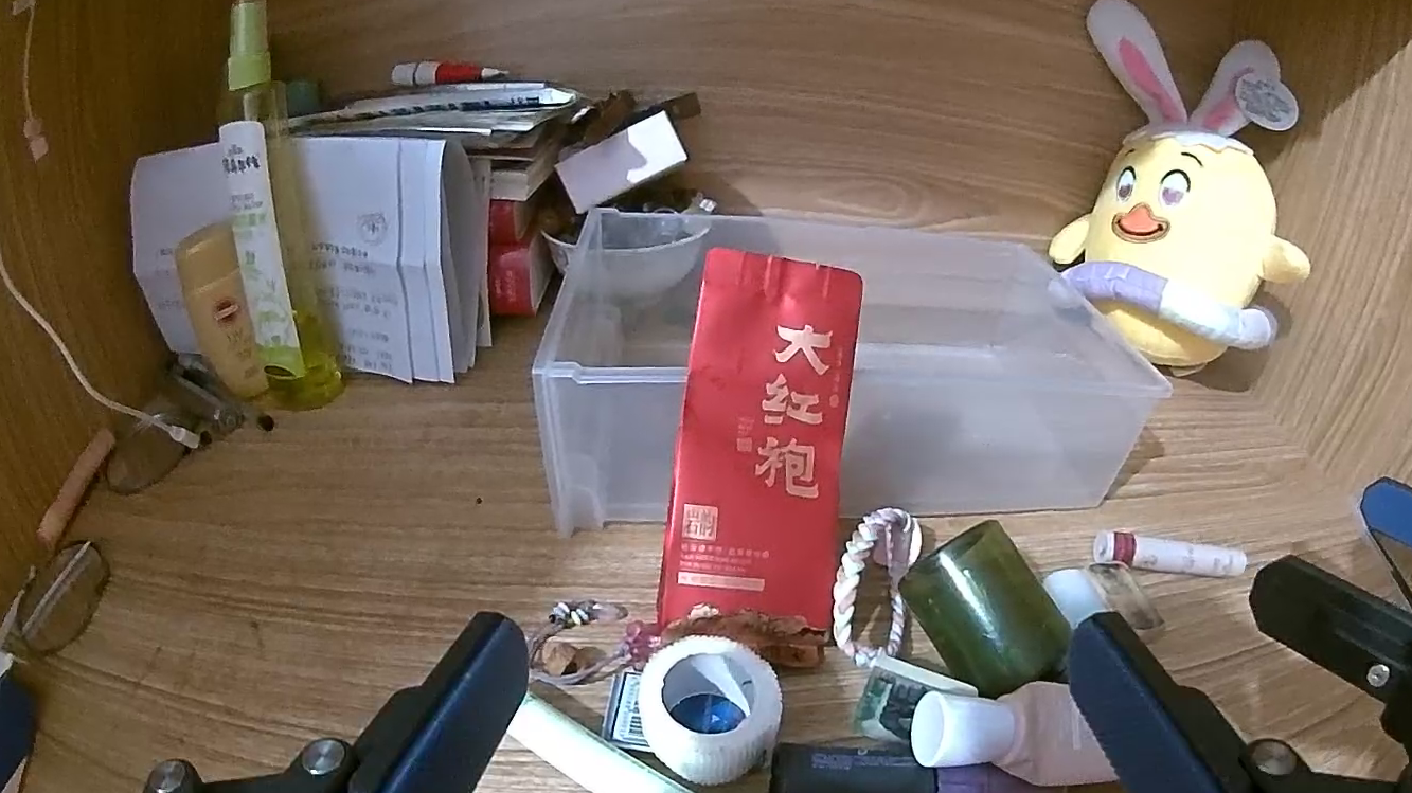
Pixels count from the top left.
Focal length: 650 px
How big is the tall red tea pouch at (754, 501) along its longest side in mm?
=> 114
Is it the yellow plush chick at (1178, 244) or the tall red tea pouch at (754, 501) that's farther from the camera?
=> yellow plush chick
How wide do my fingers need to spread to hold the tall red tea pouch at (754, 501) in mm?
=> 53
